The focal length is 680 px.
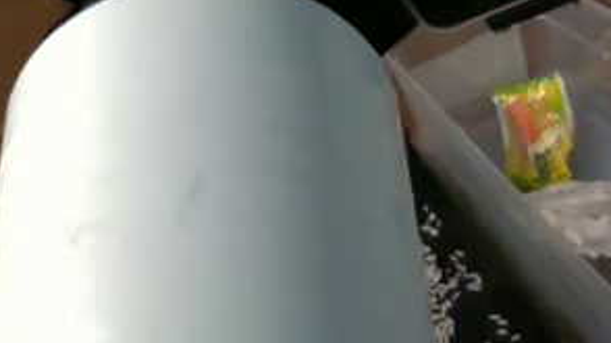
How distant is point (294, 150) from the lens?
8.7 cm

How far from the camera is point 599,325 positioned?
1.215 feet

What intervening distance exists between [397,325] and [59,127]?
0.168 feet

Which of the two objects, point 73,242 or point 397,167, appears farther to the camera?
point 397,167

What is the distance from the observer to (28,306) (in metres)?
0.077

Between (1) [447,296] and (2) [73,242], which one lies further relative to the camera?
(1) [447,296]

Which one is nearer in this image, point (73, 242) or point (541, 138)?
point (73, 242)

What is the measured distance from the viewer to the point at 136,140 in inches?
3.29

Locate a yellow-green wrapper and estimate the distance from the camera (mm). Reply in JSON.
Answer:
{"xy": [535, 129], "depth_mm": 553}

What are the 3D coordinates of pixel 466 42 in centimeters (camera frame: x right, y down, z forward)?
(12.7, -10.4, 58.0)

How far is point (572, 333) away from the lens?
0.422 metres

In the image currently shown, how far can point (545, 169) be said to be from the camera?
1.695ft

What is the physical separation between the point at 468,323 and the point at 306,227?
15.81 inches

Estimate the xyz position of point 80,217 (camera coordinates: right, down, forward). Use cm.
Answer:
(-2.8, 0.6, 7.9)

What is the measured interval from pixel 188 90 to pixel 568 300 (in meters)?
0.367

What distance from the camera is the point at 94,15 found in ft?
0.318

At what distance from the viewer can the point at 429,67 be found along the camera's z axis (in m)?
0.581

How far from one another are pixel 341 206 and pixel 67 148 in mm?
37
